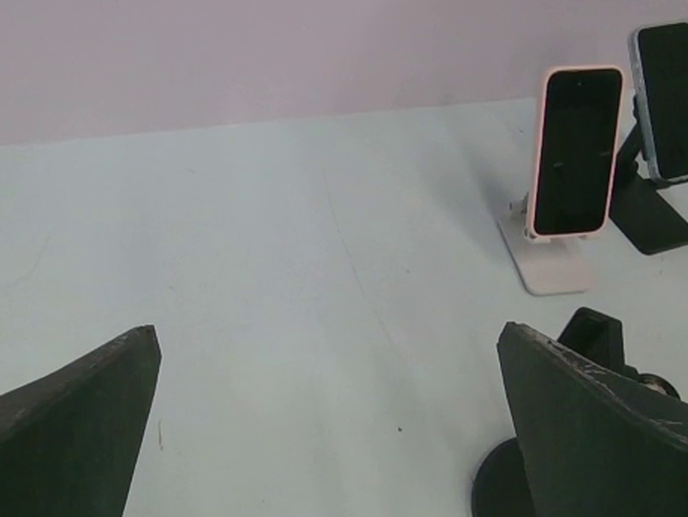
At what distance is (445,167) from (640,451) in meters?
0.609

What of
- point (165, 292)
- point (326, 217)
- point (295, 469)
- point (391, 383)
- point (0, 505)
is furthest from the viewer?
point (326, 217)

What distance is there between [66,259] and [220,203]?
0.159 meters

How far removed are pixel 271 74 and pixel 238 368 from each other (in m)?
0.349

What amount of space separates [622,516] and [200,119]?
2.196 feet

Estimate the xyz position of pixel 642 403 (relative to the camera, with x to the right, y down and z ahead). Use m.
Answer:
(0.048, 0.023, 0.094)

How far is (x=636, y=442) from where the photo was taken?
0.084 meters

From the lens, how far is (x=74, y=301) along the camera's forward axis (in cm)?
52.7

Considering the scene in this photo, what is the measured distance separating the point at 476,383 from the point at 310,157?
323mm

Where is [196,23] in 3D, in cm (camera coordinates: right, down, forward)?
(-15.3, -24.3, 60.3)

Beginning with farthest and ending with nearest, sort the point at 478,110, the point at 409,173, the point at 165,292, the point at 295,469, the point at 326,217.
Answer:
1. the point at 478,110
2. the point at 409,173
3. the point at 326,217
4. the point at 165,292
5. the point at 295,469

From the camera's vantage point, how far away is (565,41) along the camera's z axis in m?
0.721

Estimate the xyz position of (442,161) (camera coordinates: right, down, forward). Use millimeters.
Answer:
(113, -112, 681)

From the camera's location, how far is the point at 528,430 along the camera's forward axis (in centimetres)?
13.1

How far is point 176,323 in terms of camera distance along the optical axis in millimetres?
517

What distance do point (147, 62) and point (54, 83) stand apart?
101 mm

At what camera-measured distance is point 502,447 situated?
0.444m

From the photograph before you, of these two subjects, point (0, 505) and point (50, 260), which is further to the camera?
point (50, 260)

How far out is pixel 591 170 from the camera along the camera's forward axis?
0.521 meters

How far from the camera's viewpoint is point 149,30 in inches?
23.54

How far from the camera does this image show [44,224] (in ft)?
1.925

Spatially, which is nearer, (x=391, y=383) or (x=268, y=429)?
(x=268, y=429)

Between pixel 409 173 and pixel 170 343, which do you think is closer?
pixel 170 343
